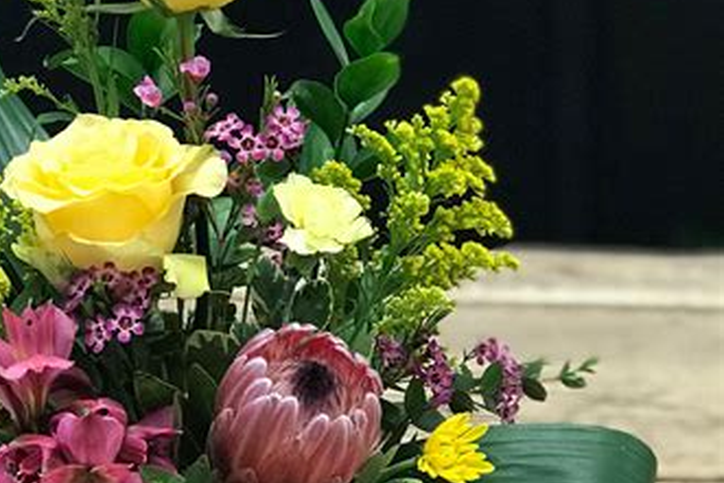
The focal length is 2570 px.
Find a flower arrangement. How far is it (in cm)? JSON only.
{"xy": [187, 337], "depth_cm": 95.3}
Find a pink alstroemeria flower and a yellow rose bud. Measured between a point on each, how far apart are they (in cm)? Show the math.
Pink alstroemeria flower: pixel (86, 477), depth ≈ 89.7 cm
Yellow rose bud: pixel (110, 193), depth ≈ 88.1 cm
Offset across the image ≈ 9.9 cm
Depth offset = 89.7 − 88.1 = 1.6 cm
Straight-line distance = √(offset across the image² + depth offset²) = √(9.9² + 1.6²) = 10.0 cm
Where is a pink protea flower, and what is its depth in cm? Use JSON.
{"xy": [294, 425], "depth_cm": 89.4}
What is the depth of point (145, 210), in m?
0.891
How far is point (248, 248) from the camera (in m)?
0.962
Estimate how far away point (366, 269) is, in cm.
95.4
